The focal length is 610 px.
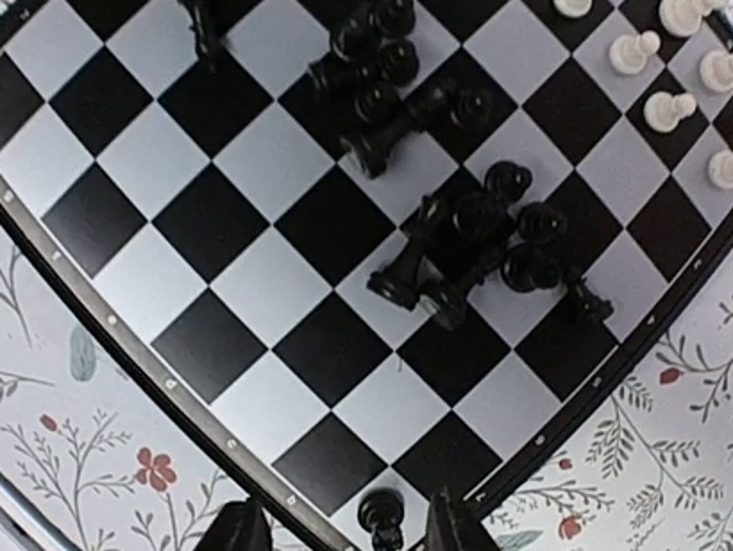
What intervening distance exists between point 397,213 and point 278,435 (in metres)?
0.092

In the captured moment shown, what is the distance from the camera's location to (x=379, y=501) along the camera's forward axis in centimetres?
22.3

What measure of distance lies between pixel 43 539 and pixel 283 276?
0.546 feet

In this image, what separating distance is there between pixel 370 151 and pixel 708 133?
0.482ft

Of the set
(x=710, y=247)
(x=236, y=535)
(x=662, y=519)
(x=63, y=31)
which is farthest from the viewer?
(x=662, y=519)

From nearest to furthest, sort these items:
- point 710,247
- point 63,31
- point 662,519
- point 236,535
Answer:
1. point 236,535
2. point 63,31
3. point 710,247
4. point 662,519

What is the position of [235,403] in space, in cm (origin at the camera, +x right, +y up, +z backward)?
(-4.7, -4.7, -21.6)

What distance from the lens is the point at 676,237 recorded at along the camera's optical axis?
0.227 metres

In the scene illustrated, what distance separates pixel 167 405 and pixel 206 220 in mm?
70

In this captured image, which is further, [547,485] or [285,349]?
[547,485]

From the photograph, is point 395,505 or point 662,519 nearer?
point 395,505

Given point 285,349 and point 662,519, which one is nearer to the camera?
point 285,349

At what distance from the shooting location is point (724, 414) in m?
0.253

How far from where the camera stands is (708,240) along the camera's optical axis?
22.8cm

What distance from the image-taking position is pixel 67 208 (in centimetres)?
20.6

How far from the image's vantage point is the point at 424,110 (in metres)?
0.204

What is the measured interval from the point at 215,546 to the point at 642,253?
20.1cm

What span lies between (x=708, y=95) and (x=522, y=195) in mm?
98

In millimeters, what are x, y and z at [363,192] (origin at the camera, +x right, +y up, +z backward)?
(-1, 29, -214)

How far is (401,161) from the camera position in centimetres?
21.5

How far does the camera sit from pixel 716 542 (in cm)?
25.9

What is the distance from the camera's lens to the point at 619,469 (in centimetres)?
25.0

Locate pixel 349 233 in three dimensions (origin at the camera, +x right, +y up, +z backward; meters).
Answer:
(-0.006, 0.015, -0.215)
